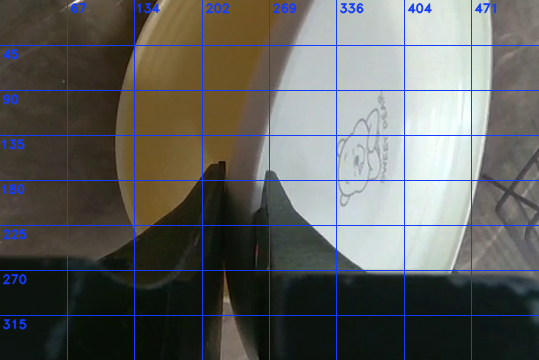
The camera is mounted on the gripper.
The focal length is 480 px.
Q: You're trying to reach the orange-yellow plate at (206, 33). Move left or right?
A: Left.
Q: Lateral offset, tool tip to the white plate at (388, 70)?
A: 5.5 centimeters right.
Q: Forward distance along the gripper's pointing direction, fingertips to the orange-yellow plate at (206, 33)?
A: ~7.0 centimeters.
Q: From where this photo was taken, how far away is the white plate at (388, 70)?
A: ~19.2 centimeters.
